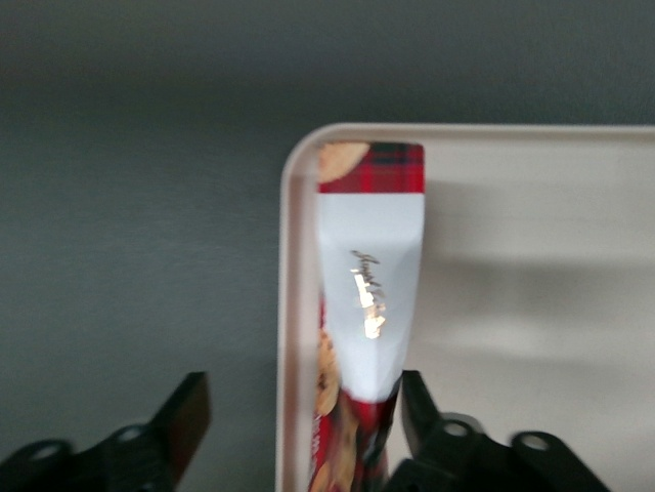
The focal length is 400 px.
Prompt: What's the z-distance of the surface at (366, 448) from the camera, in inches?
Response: 5.4 in

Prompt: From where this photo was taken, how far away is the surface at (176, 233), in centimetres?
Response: 23.9 cm

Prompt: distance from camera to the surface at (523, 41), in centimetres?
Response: 21.9 cm

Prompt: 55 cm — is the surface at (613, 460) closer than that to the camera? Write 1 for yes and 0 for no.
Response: 1

